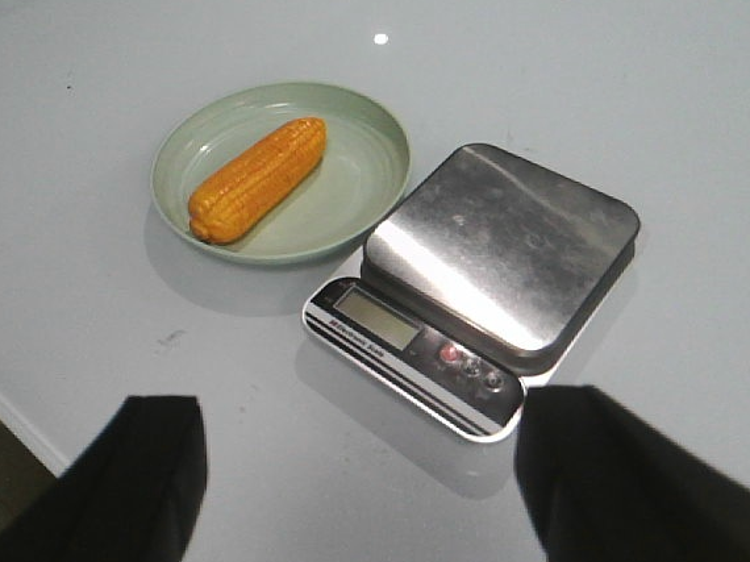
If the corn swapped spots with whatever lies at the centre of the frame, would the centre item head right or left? left
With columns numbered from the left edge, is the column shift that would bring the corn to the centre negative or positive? positive
